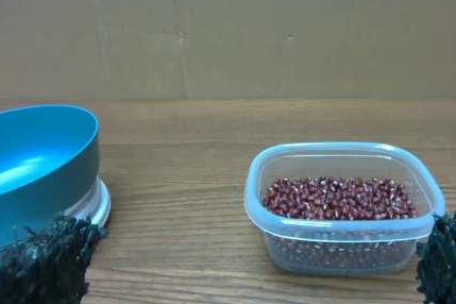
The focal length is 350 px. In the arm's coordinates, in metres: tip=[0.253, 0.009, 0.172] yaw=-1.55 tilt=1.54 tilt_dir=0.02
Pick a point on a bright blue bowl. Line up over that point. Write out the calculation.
Bright blue bowl: at (13, 162)
Spot straight below the gripper: below the picture
Gap right in the picture: about -0.278 m
Gap up in the picture: about 0.241 m
Picture right, in the arm's axes = (cos(yaw), sin(yaw)) = (cos(-1.55), sin(-1.55)) = (0.021, -1.000)
Picture up, in the arm's axes = (-sin(yaw), cos(yaw)) = (1.000, 0.021)
Move = gap right * picture right + gap up * picture up = -0.278 * (0.021, -1.000) + 0.241 * (1.000, 0.021) = (0.235, 0.283) m
New position = tip + move = (0.253, 0.009) + (0.235, 0.283) = (0.488, 0.292) m
Distance to move = sqrt(0.235^2 + 0.283^2) = 0.368 m
Lined up to begin with (within 0.02 m)? 0.368 >= 0.02, so no
